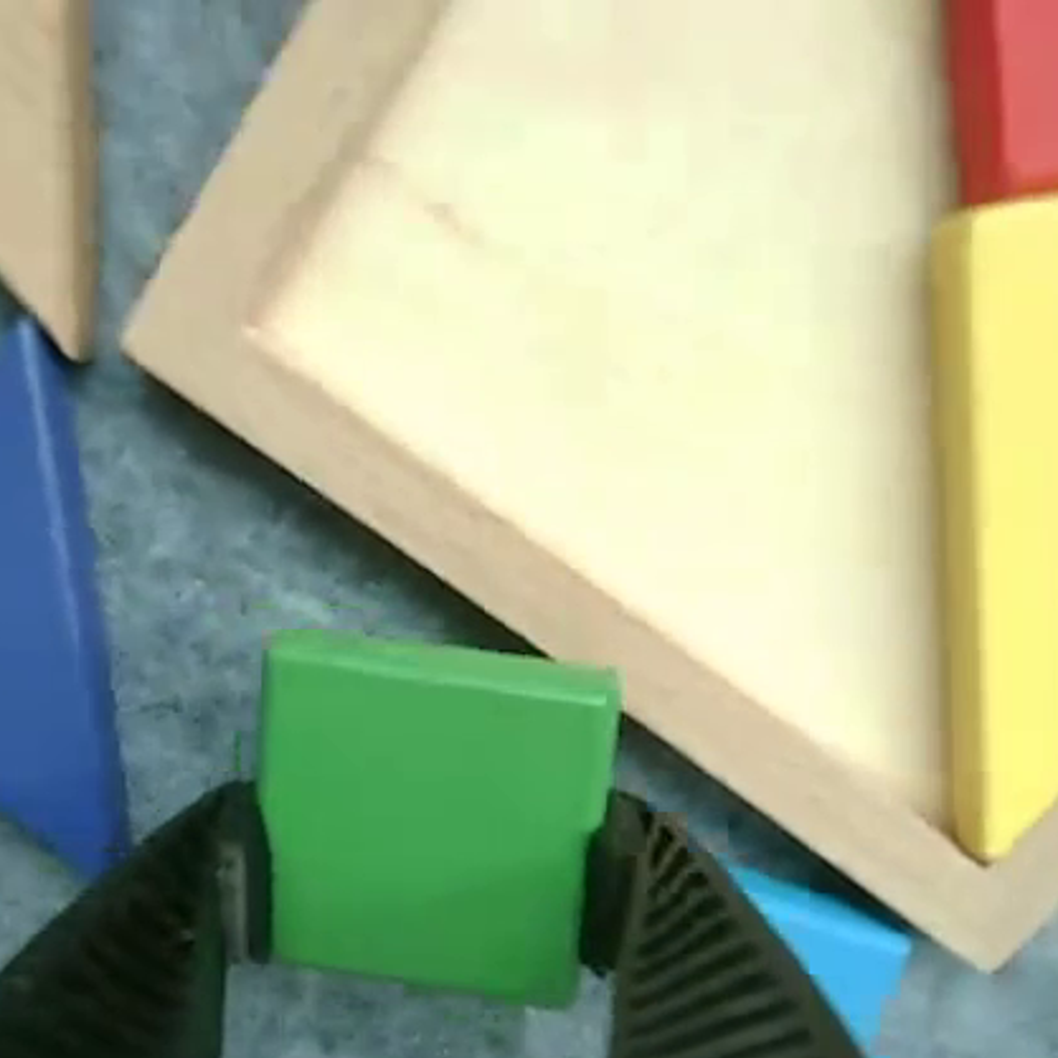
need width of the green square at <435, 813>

Approx. 1.3 inches.

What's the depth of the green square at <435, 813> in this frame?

Approx. 4.5 inches.

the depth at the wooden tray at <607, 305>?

Approx. 4.8 inches.

